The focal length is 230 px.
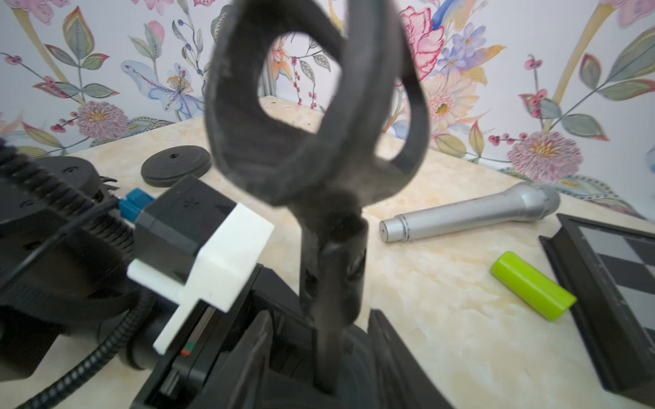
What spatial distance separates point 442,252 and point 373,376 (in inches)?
7.11

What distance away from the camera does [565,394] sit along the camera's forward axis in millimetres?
176

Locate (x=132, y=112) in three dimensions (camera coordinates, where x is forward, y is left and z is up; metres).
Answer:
(0.555, 0.454, 0.188)

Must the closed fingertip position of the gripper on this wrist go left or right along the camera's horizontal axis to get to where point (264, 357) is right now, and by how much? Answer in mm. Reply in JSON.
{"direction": "left", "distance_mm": 21}

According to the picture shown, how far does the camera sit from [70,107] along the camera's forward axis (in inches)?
18.80

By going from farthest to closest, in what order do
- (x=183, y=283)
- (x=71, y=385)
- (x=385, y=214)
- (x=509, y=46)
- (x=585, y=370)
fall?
(x=509, y=46), (x=385, y=214), (x=585, y=370), (x=71, y=385), (x=183, y=283)

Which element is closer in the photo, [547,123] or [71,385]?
[71,385]

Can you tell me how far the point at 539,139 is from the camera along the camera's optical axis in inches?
15.08

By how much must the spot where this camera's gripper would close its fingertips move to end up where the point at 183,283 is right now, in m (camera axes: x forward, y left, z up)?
(0.002, 0.058, 0.016)

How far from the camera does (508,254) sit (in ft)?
0.791

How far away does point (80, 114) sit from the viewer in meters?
0.491

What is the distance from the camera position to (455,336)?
20.7cm

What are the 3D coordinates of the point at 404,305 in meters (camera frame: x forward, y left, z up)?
(0.228, -0.085, -0.102)

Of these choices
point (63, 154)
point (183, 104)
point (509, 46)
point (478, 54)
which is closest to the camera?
point (509, 46)

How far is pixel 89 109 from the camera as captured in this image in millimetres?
498

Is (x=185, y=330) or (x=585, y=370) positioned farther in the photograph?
(x=585, y=370)

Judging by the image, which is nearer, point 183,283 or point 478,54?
point 183,283

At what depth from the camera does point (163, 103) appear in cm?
59.2

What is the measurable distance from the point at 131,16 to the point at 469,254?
0.754 meters

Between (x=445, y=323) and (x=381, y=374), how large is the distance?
176mm

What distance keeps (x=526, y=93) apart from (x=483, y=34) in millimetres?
114

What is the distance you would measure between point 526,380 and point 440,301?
75mm

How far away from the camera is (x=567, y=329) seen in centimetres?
21.1

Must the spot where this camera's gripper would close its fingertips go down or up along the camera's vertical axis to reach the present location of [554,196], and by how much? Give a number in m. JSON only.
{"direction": "up", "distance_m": 0.050}

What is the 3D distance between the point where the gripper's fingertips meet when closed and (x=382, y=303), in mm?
156

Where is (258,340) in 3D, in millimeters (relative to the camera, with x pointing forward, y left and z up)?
(77, 21, -46)

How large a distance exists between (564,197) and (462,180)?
14.5cm
